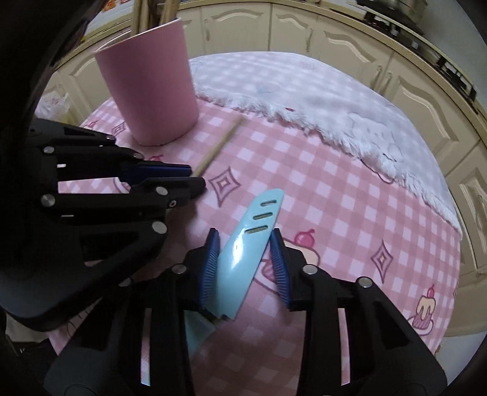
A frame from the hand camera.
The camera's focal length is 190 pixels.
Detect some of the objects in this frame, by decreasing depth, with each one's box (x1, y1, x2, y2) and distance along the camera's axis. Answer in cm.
- cream kitchen cabinet: [310, 16, 393, 89], 51.1 cm
- wooden chopstick: [191, 115, 246, 177], 15.6 cm
- pink checkered tablecloth: [60, 100, 461, 396], 13.2 cm
- pink cup: [95, 19, 199, 146], 10.8 cm

